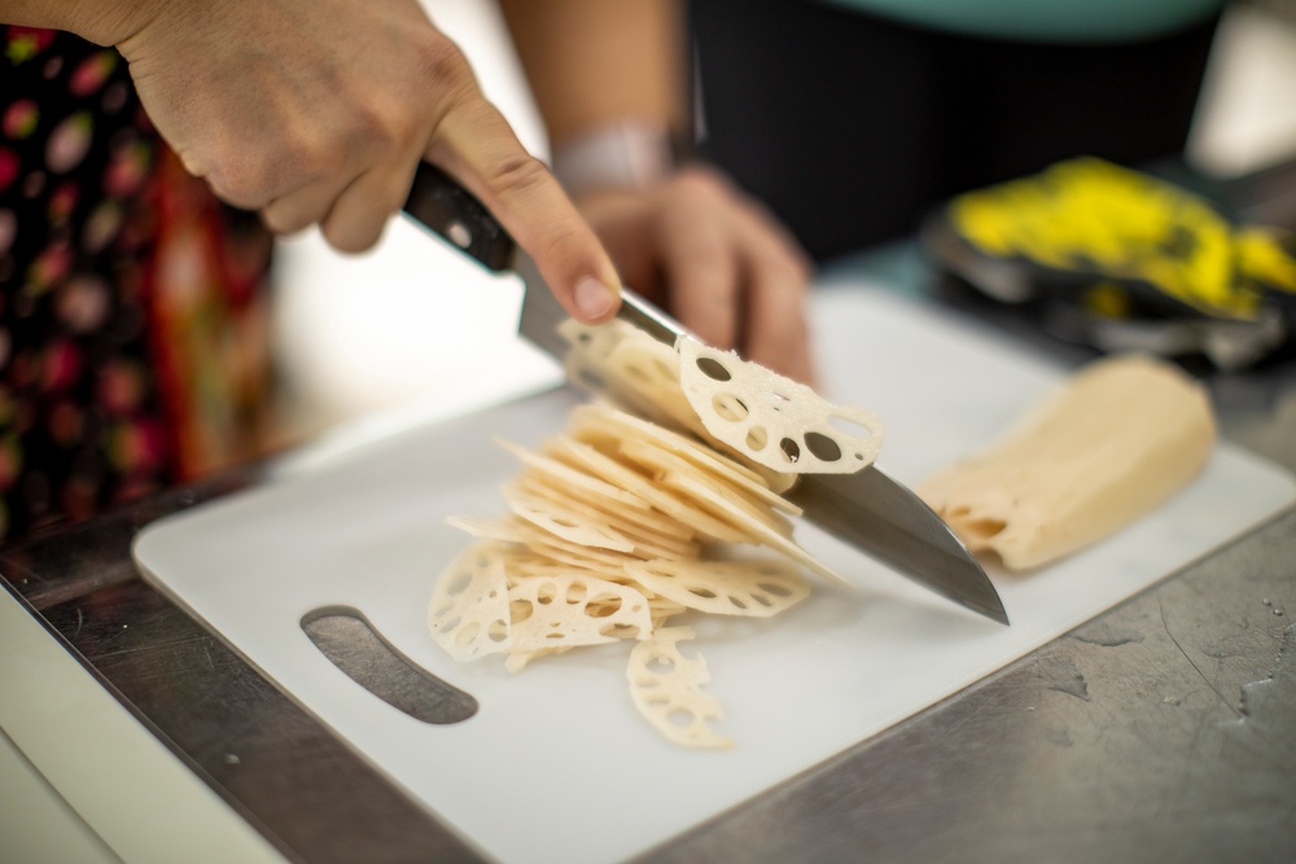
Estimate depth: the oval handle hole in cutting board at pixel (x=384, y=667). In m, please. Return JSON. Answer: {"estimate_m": 0.56}
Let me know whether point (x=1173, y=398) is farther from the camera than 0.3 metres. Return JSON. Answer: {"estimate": true}
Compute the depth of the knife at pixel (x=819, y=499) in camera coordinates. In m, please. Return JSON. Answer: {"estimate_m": 0.59}
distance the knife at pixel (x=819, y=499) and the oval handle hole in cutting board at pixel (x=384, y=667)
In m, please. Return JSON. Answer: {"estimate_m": 0.15}
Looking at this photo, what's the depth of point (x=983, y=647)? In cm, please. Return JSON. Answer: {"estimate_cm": 57}
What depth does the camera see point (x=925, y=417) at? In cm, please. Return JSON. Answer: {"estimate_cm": 72}
